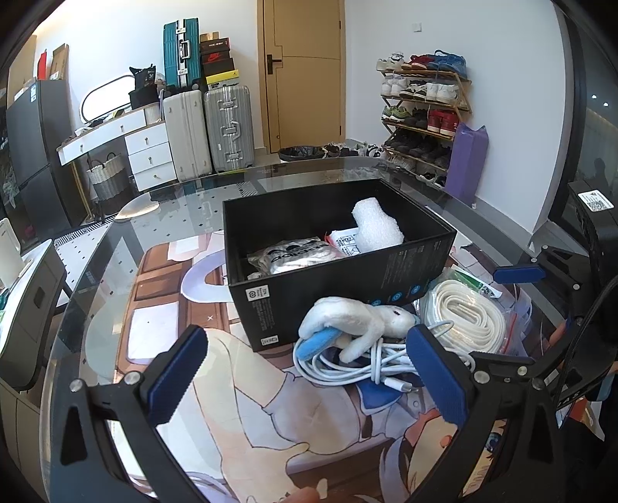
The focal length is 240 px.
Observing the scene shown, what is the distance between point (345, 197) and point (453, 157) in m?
1.337

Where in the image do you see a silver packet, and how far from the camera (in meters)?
(297, 257), 0.170 meters

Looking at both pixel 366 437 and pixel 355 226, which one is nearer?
pixel 366 437

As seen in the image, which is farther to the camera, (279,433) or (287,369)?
(287,369)

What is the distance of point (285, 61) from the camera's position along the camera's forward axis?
1.718 m

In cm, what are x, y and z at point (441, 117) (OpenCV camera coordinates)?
(83.8, -87.7, 112.2)

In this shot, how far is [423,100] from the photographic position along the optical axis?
1.144 metres

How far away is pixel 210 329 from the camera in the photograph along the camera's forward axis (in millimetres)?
187

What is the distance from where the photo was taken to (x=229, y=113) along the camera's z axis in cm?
145.3

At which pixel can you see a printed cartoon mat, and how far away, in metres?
(240,406), 0.135 metres

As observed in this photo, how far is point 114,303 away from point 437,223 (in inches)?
13.73

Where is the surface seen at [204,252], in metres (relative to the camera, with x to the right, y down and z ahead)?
(-0.127, -0.006, 0.273)

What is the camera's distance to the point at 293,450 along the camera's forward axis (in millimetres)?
112

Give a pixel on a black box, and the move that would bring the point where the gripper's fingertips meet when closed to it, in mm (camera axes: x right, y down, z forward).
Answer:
[386, 279], offset (59, -19, 38)

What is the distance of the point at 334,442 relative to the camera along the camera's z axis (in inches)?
4.60

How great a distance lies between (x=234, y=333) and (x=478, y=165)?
161.5cm

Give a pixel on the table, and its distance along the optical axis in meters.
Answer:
(116, 248), 0.292 meters

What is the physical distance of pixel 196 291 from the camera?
221 millimetres

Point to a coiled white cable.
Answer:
[359, 372]

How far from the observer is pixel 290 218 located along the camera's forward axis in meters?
0.244

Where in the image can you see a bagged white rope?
[467, 317]

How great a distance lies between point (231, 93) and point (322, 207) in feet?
5.545

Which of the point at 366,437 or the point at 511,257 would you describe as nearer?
the point at 366,437
